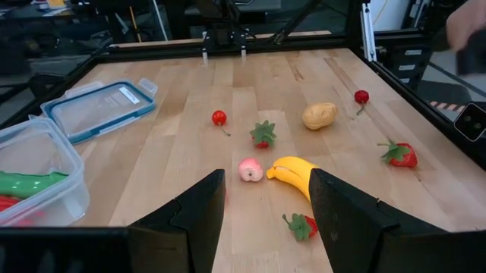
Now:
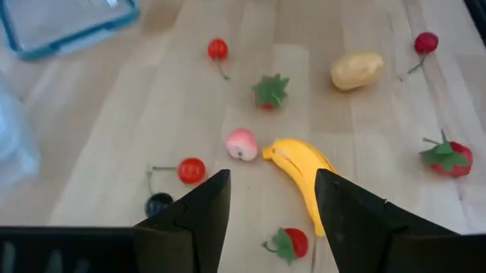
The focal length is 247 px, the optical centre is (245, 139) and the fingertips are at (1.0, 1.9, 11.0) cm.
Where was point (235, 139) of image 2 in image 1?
[245, 164]
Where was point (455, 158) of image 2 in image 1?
[401, 149]
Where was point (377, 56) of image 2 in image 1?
[330, 103]
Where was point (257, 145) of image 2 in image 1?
[262, 169]
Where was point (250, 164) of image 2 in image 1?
[259, 184]
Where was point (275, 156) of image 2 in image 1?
[276, 171]
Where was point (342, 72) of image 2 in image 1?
[309, 115]
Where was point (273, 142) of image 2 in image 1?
[273, 164]
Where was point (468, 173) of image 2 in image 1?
[416, 161]
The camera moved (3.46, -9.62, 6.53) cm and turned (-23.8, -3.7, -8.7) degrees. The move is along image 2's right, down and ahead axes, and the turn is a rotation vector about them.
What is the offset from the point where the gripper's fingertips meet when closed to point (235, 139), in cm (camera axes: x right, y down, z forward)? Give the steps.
Match in image 1: (245, 164)
Lens distortion: small
Without the rotation = (245, 164) rotated by (23.8, 3.7, 8.7) degrees = (266, 60)
Shift in y = 60 - 139 = -79 px
Pixels from centre = 60 - 139 = -79 px
Depth = (focal length * move down - pixels from centre * move ahead) / shift = (247 * (-9.62) - (-79) * 6.53) / (-79) = (-2376.14 - (-515.87)) / (-79) = -1860.27 / (-79) = 23.5 cm
Right of the camera = (x - centre x) * depth / focal length = (235 - 245) * 23.5 / 247 = -1.0 cm
Down from the camera = (y - centre y) * depth / focal length = (139 - 139) * 23.5 / 247 = 0.0 cm
From the fingertips = (right, down, depth) - fingertips = (-1.0, 0.0, 23.5) - (1.0, 1.9, 11.0) = (-2.0, -1.9, 12.5) cm
If I closed now, would that point be between the fingertips? no
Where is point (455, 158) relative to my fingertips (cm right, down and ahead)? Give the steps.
Match in image 1: (401, 149)
Lens distortion: small
Without the rotation = (401, 149) rotated by (23.8, 3.7, 8.7) degrees = (438, 69)
Shift in y = 69 - 158 = -89 px
Pixels from centre = 69 - 139 = -70 px
Depth = (focal length * move down - pixels from centre * move ahead) / shift = (247 * (-9.62) - (-70) * 6.53) / (-89) = (-2376.14 - (-457.1)) / (-89) = -1919.04 / (-89) = 21.6 cm
Right of the camera ~ 18.6 cm
Down from the camera ~ 1.7 cm
From the fingertips = (right, down, depth) - fingertips = (18.6, 1.7, 21.6) - (1.0, 1.9, 11.0) = (17.6, -0.2, 10.6) cm
If I closed now, would that point be between the fingertips? no
